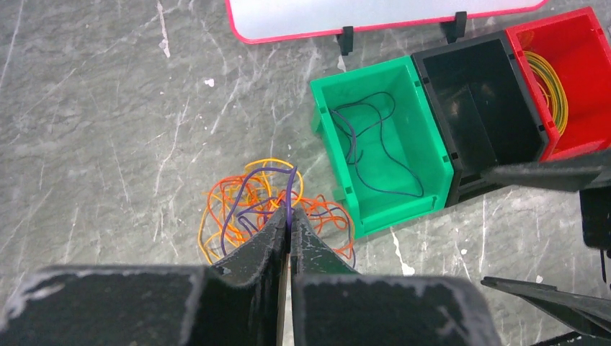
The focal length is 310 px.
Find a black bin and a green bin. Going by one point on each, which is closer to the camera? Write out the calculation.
Black bin: at (479, 115), depth ≈ 42.6 cm
Green bin: at (439, 173), depth ≈ 34.5 cm
Depths: 34.5 < 42.6
Answer: green bin
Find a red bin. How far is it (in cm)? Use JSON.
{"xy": [583, 43], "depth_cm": 38.6}
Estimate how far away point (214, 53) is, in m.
0.41
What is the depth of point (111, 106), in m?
0.40
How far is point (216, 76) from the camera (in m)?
0.41
